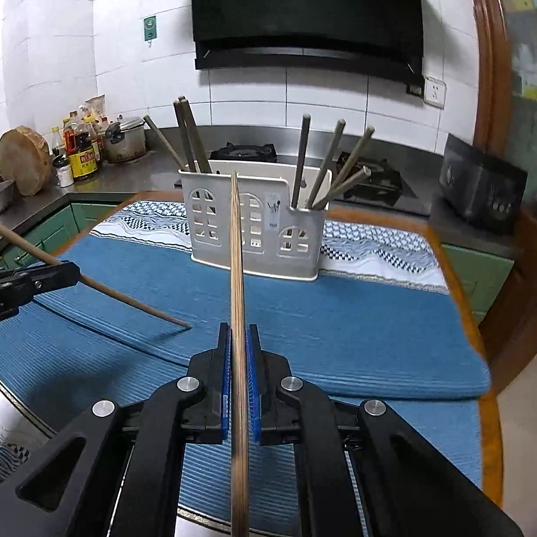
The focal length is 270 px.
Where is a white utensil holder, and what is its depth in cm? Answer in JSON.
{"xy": [280, 235], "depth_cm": 34.1}
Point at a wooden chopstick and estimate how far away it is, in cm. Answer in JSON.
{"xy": [241, 438], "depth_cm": 8.9}
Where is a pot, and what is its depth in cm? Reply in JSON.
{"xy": [124, 144], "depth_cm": 102.7}
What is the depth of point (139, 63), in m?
0.97
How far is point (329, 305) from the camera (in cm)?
32.9
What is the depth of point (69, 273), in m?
0.18
